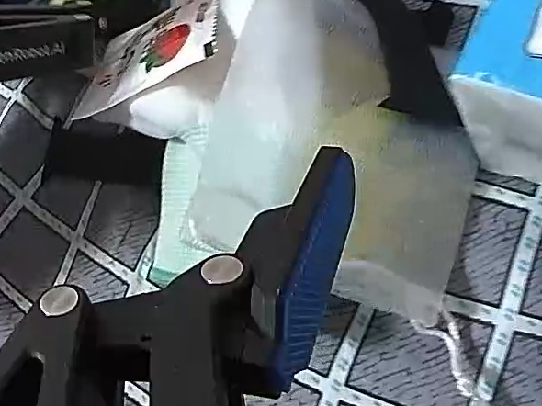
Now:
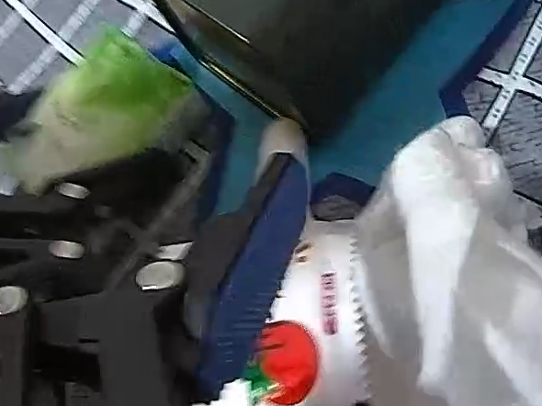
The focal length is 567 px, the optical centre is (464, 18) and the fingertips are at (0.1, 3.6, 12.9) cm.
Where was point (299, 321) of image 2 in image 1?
[182, 25]
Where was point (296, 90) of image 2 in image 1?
out of view
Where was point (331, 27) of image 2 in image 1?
out of view
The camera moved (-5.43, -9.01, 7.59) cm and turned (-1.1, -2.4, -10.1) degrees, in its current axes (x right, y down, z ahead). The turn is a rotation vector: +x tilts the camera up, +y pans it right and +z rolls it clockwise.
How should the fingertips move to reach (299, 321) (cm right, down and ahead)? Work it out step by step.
In image 1: (182, 25)
Lens distortion: too large to triangulate
Estimated depth ≈ 11.5 cm
Right of the camera ≈ -3.9 cm
Down from the camera ≈ 7.1 cm
From the fingertips = (right, down, depth) - fingertips = (-3.9, 7.1, 11.5) - (0.1, 3.6, 12.9) = (-4.0, 3.5, -1.4) cm
Between the fingers? no
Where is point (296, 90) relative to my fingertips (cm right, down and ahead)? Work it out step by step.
In image 1: out of view, so can't triangulate
Estimated depth ≈ 16.2 cm
Right of the camera ≈ -5.0 cm
Down from the camera ≈ 2.1 cm
From the fingertips = (right, down, depth) - fingertips = (-5.0, 2.1, 16.2) - (0.1, 3.6, 12.9) = (-5.1, -1.5, 3.3) cm
Between the fingers? no
